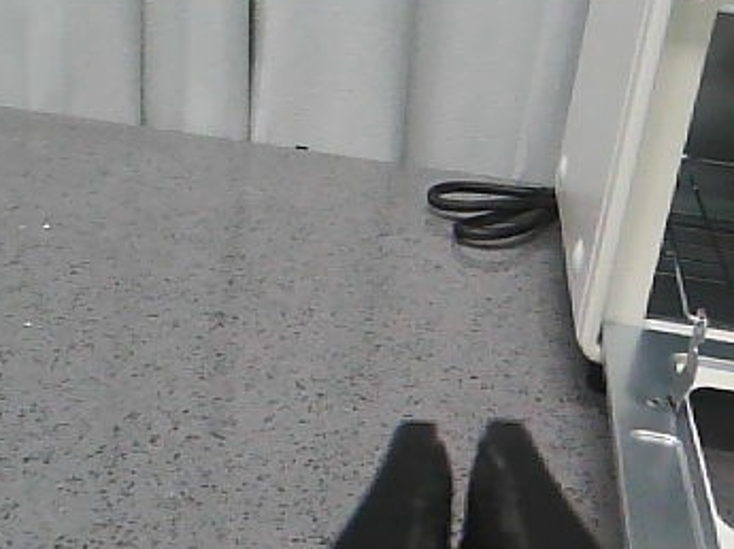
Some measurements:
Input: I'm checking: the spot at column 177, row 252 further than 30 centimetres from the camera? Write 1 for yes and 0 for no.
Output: 1
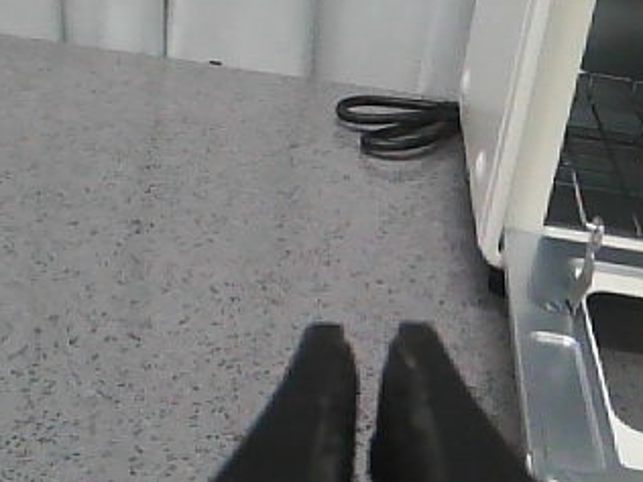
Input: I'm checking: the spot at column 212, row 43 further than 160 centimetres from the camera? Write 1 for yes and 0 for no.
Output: 0
